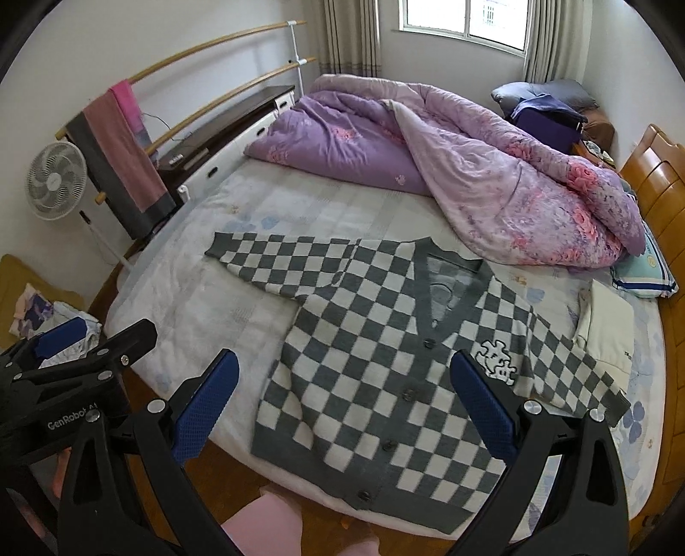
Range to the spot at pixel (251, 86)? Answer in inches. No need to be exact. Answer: 63 in.
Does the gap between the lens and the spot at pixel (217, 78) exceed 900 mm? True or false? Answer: True.
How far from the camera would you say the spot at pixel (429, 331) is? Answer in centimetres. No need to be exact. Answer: 57 cm.
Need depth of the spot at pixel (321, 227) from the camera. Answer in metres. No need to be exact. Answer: 0.79 m.
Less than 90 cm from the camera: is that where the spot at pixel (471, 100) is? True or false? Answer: False.
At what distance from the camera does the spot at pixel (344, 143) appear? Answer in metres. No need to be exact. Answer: 0.92 m.
